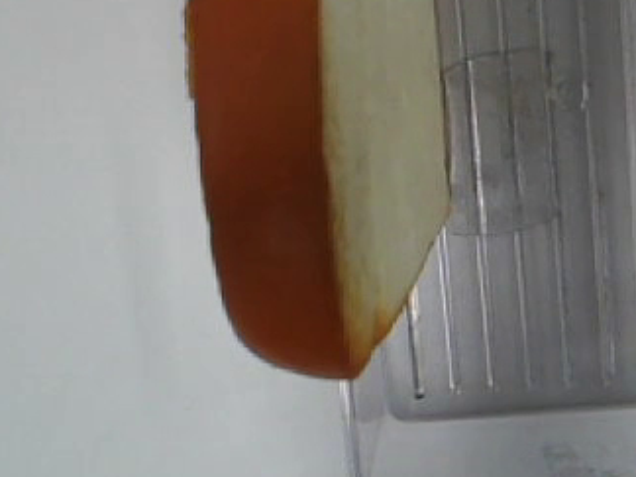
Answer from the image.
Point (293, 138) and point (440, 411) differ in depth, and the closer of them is point (293, 138).
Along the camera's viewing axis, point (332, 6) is 5.3 inches out.
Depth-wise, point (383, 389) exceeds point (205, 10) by 6.4 inches.
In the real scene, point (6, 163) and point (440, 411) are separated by 5.7 inches, point to point.
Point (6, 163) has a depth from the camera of 11.1 inches.
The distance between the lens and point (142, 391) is 11.8 inches.
